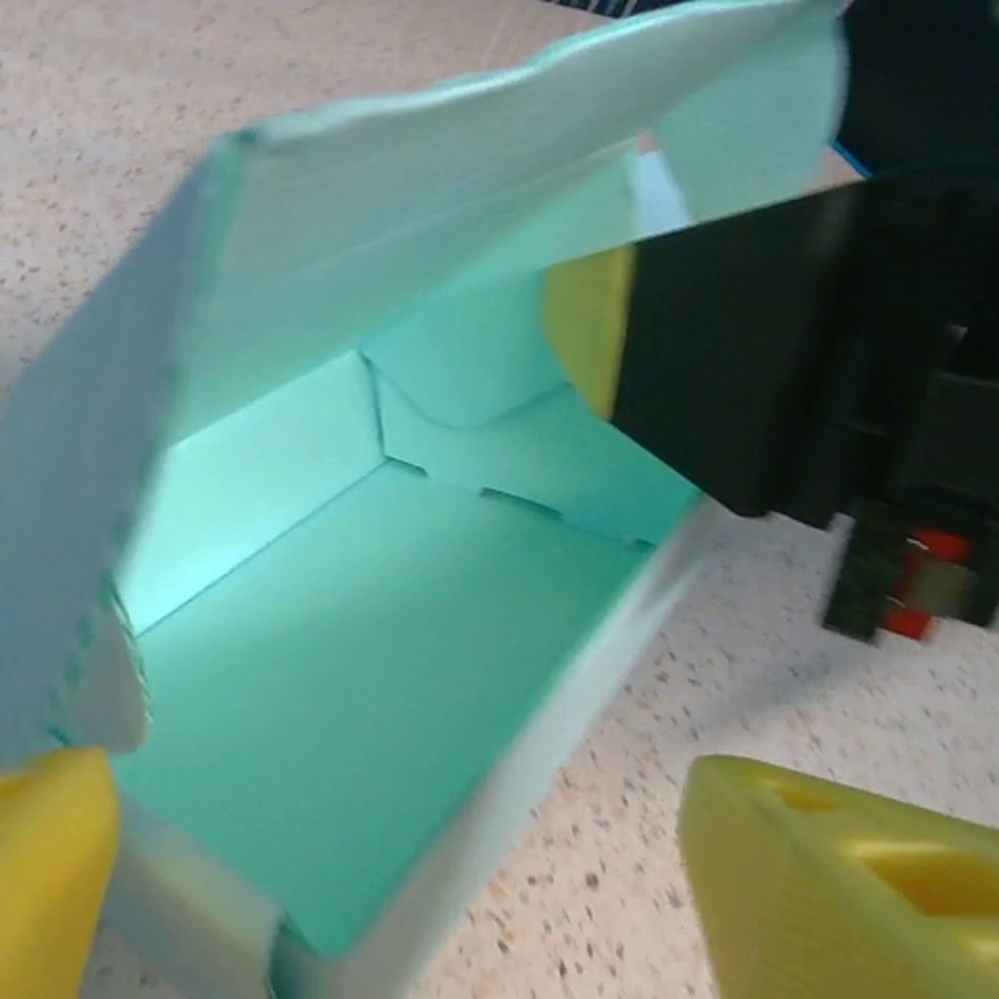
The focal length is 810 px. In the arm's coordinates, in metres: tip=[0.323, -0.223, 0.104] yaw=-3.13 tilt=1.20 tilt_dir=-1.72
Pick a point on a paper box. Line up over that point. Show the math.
Paper box: at (300, 540)
Where the gripper would land: (216, 951)
Gap right in the picture ≈ 0.005 m
Gap up in the picture ≈ 0.096 m
Picture right, in the arm's axes = (cos(yaw), sin(yaw)) = (cos(-3.13), sin(-3.13)) = (-1.000, -0.012)
Picture up, in the arm's axes = (-sin(yaw), cos(yaw)) = (0.012, -1.000)
Move = gap right × picture right + gap up × picture up = 0.005 × (-1.000, -0.012) + 0.096 × (0.012, -1.000) = (-0.004, -0.096) m
Goal = tip + move = (0.323, -0.223) + (-0.004, -0.096) = (0.319, -0.319) m
Length of the move = √((-0.004)² + (-0.096)²) = 0.096 m
Lined up to begin with (within 0.02 m)? 0.096 ≥ 0.02, so no
